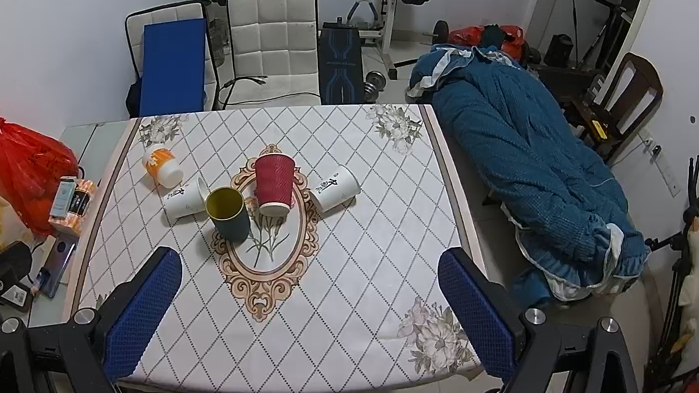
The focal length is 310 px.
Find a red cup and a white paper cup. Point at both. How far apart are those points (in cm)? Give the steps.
Red cup: at (276, 167), depth ~ 63.2 cm
White paper cup: at (341, 185), depth ~ 62.2 cm
Difference across the image ~ 13.5 cm
Depth difference = 63.2 - 62.2 = 1.0 cm
Distance = sqrt(difference across the image**2 + depth difference**2) = sqrt(13.5**2 + 1.0**2) = 13.5 cm
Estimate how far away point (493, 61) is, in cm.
163.1
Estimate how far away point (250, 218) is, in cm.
64.3
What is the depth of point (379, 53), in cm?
239.5
